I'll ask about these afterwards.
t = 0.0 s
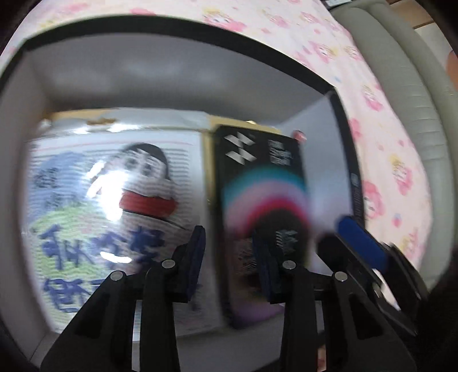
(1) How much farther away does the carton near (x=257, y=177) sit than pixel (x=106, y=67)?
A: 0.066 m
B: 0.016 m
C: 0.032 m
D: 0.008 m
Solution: A
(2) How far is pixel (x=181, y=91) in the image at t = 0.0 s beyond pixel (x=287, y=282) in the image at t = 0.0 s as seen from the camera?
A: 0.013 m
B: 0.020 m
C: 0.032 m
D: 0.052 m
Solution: D
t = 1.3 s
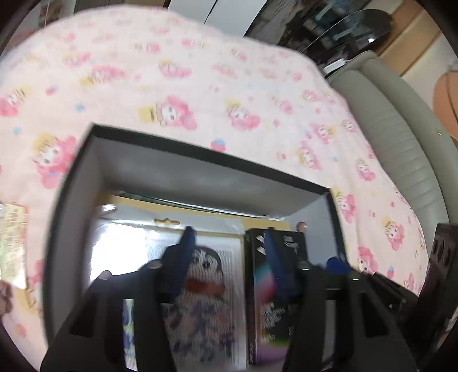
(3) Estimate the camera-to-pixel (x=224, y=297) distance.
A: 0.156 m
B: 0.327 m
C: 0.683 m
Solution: A
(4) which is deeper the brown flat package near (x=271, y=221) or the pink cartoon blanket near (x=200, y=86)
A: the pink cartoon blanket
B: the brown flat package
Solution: A
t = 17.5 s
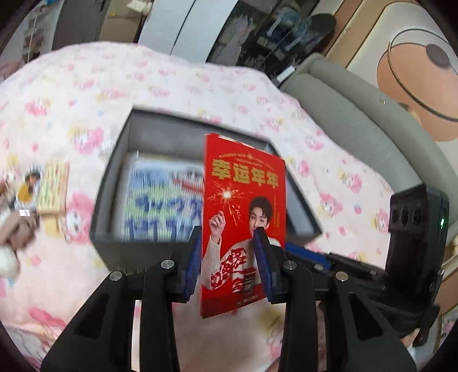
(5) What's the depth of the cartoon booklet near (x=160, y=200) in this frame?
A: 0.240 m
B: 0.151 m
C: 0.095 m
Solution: A
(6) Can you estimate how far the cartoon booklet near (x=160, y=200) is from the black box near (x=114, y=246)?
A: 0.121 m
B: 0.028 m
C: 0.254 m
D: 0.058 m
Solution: A
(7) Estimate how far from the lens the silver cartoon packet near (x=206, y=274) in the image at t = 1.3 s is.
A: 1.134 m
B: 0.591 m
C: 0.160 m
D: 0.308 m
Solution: C
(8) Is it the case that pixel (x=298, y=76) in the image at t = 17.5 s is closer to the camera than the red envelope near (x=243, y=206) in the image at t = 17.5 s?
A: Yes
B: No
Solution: B
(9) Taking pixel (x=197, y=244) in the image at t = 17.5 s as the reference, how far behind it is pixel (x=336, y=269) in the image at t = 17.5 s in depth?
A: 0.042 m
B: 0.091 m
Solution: A
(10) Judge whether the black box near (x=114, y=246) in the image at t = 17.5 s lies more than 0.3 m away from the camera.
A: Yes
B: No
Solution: B
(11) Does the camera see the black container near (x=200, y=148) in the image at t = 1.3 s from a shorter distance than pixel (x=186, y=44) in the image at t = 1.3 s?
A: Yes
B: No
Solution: A
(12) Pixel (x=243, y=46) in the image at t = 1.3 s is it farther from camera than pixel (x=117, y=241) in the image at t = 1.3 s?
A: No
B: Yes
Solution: B
